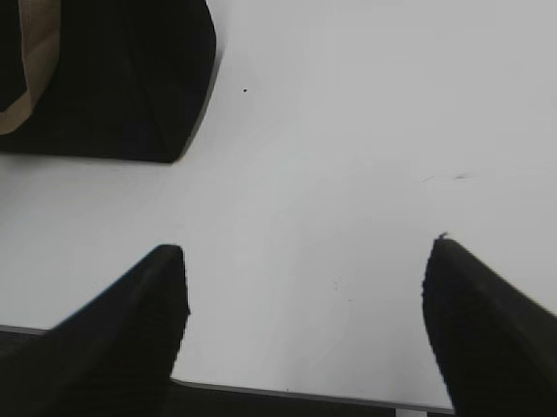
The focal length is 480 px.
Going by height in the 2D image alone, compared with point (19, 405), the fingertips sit higher.
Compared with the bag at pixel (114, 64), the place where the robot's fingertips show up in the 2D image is lower.
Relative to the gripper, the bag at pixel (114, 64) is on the left.
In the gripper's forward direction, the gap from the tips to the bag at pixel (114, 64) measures 25.6 cm.
